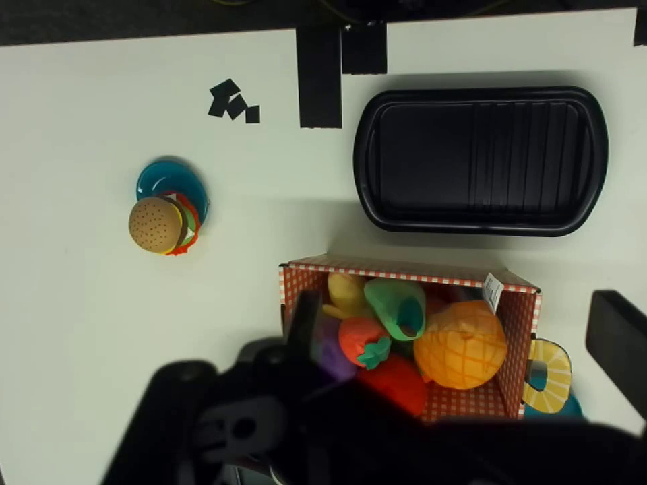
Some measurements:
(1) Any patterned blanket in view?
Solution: no
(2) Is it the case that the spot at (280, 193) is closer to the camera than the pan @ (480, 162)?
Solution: no
